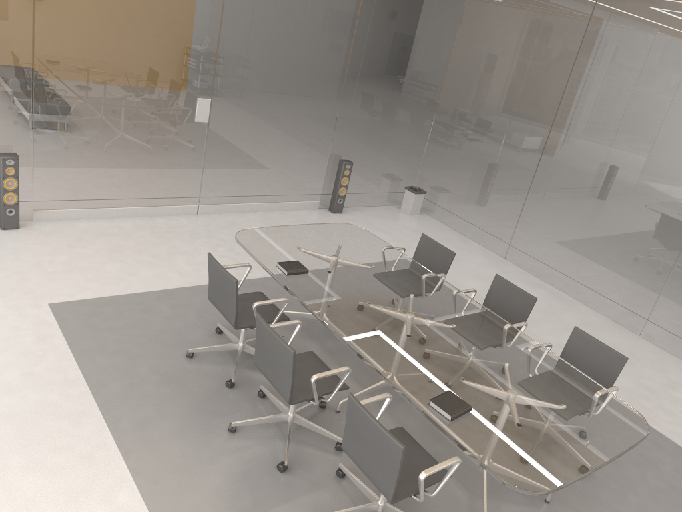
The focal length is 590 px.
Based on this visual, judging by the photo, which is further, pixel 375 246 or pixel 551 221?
pixel 551 221

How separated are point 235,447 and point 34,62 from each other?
3.83 meters

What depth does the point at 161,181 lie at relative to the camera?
6.34 metres

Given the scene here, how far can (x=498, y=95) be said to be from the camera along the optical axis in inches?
295

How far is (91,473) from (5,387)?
922mm

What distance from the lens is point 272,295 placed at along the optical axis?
5413mm

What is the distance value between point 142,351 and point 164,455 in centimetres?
103

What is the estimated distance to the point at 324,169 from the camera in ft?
24.9

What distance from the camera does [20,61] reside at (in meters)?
5.10

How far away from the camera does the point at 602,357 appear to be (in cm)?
411

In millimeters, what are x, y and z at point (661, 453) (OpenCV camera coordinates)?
(2426, 1489, 4467)

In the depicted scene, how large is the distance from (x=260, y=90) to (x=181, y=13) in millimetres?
1187

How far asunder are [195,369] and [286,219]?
3.33 metres

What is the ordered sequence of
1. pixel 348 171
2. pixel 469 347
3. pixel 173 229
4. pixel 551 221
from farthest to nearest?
pixel 348 171, pixel 551 221, pixel 173 229, pixel 469 347

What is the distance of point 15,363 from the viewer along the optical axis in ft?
12.6

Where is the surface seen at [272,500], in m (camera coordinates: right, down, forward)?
(-0.38, 1.35, 3.27)

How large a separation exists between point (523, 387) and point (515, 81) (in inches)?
192

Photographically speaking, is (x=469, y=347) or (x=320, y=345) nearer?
(x=469, y=347)

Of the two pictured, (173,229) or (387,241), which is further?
(387,241)

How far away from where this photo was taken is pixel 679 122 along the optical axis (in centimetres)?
585

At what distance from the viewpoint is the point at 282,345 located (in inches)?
129

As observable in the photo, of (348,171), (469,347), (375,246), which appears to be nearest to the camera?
(469,347)

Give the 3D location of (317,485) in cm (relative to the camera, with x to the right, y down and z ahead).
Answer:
(-14, 133, 345)
